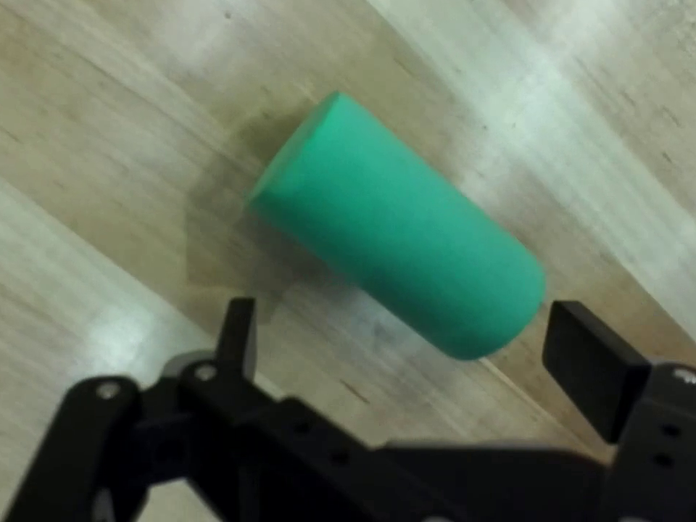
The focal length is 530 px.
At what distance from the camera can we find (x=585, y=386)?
14.4 centimetres

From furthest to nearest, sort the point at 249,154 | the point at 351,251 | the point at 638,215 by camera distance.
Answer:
1. the point at 638,215
2. the point at 249,154
3. the point at 351,251

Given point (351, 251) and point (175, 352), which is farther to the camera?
point (175, 352)

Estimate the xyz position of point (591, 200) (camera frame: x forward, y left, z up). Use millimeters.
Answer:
(176, -77, 19)

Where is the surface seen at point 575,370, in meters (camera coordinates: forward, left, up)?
(0.149, -0.061, -0.030)

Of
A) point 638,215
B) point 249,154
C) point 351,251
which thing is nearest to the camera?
point 351,251

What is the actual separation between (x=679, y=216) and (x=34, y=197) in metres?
0.202

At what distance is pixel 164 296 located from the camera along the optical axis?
0.533 feet

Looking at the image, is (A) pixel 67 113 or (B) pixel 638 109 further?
(B) pixel 638 109

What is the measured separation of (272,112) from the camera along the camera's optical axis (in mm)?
153

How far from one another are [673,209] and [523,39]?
0.076m

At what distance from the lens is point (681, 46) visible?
0.168m

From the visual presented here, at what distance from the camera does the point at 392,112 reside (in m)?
0.159

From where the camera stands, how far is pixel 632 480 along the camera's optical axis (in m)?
0.080

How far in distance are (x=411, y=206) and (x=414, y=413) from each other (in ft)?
0.287

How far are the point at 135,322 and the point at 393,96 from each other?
105 millimetres

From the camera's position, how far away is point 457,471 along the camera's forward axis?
90 millimetres

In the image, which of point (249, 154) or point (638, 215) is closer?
point (249, 154)

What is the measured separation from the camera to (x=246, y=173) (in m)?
0.157

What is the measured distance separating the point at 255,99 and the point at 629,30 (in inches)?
4.41

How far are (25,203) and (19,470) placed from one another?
0.091 m

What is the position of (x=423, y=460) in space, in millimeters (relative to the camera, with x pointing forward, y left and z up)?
(92, -13, -34)

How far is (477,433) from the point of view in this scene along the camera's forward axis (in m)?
0.194
